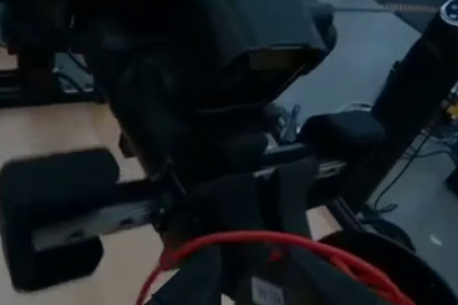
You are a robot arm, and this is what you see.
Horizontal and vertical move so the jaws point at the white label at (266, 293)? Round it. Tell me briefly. You'd go 1 cm to the right and 4 cm down.
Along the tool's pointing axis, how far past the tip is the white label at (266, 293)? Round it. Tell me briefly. That'd be 4 cm.
